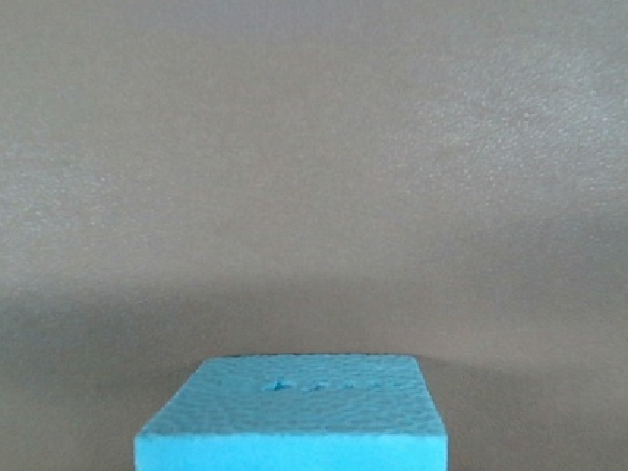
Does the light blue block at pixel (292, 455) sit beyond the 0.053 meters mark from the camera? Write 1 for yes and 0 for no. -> 1
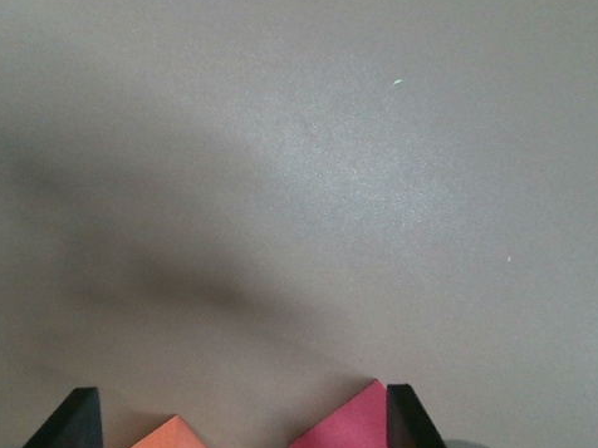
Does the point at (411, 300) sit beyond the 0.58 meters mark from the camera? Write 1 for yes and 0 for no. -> 0
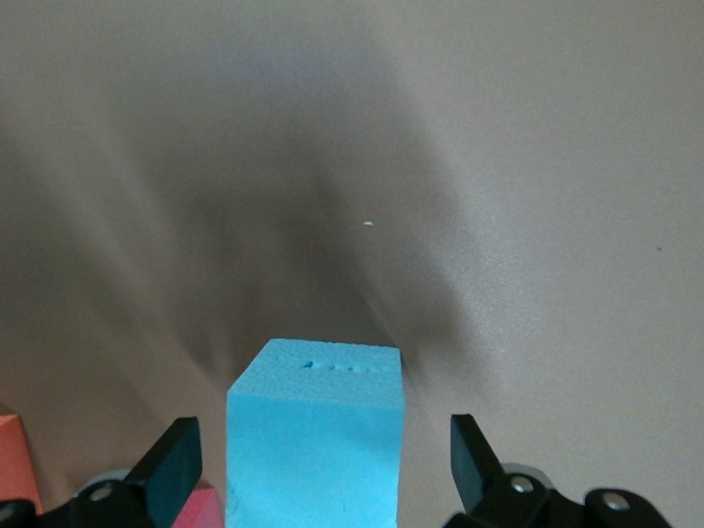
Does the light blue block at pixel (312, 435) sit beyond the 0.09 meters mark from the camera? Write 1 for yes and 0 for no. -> 1
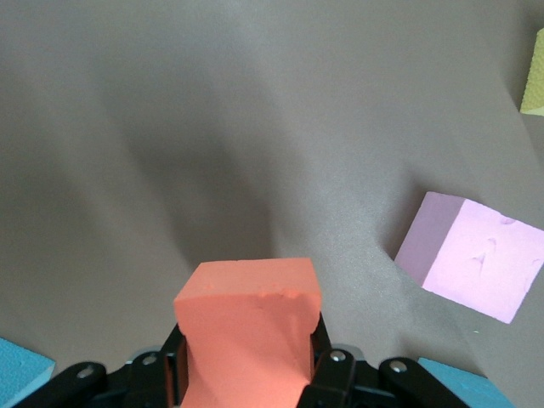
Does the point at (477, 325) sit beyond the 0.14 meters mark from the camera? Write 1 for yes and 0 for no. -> 1
